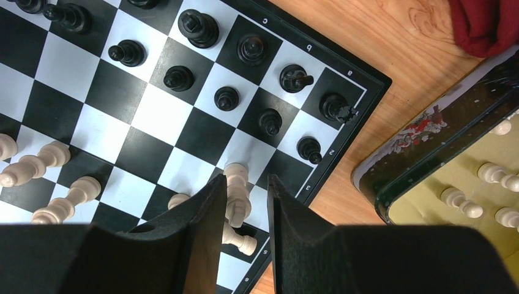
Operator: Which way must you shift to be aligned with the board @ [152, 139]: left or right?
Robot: Left.
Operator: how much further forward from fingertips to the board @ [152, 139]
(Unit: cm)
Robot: Around 3.7 centimetres.
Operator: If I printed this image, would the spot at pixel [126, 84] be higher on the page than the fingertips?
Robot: Yes.
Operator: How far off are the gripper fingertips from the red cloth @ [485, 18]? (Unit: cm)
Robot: Around 17.2 centimetres.
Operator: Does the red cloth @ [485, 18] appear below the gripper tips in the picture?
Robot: No.
